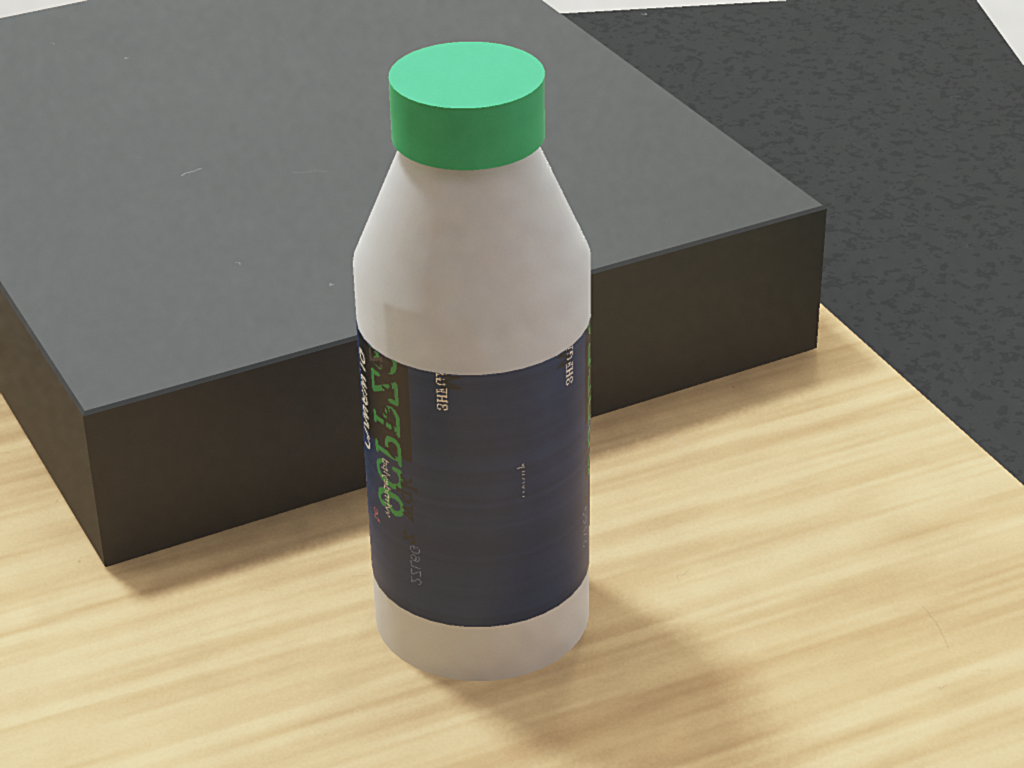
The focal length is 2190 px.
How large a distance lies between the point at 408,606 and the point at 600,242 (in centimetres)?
12.1

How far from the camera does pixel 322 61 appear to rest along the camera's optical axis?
0.637 m

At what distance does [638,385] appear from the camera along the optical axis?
559 millimetres

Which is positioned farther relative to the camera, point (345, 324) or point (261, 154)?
point (261, 154)

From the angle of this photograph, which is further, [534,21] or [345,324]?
[534,21]

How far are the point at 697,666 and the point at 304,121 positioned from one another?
8.26 inches

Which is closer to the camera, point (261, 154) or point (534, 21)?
point (261, 154)

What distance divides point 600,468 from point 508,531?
0.296ft

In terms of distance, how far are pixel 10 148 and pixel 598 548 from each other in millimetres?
204

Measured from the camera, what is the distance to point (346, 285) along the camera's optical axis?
1.736ft

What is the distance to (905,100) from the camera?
0.711 meters

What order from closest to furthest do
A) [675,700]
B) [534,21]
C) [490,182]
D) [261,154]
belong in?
[490,182] → [675,700] → [261,154] → [534,21]

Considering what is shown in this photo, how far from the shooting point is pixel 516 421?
17.24 inches

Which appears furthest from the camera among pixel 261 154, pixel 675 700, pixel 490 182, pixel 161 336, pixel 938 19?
pixel 938 19

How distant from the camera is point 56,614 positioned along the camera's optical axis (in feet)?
1.621

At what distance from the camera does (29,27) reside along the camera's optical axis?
661mm

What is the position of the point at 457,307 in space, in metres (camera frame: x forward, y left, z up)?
(0.423, 0.011, 0.015)

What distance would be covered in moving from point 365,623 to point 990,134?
0.990 feet

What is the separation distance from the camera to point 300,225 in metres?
0.555

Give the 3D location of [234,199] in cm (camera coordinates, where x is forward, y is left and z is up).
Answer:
(56.7, 7.2, 4.8)

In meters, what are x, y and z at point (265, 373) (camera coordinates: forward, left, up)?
(0.502, 0.056, 0.002)

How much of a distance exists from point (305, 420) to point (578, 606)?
0.271ft

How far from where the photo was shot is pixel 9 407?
0.564 m
